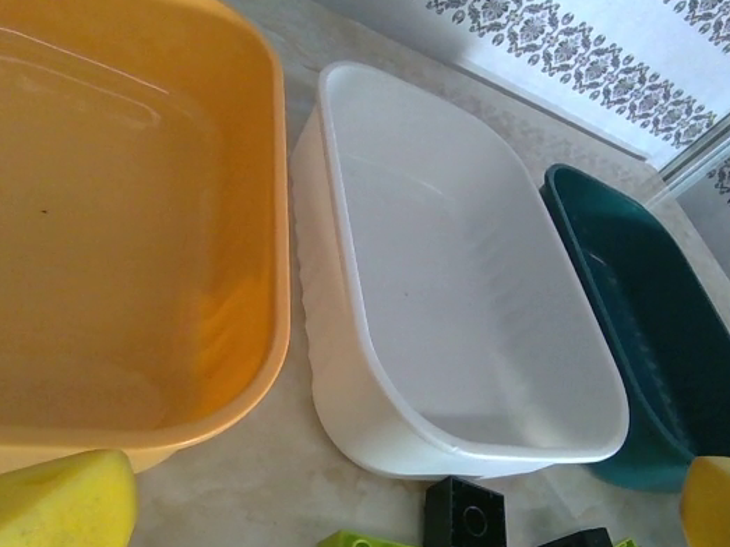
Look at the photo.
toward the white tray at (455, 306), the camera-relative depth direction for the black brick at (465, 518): farther
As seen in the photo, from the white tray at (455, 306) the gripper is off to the left.
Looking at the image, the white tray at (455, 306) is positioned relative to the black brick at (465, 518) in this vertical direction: up.
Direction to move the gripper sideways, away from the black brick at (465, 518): left.
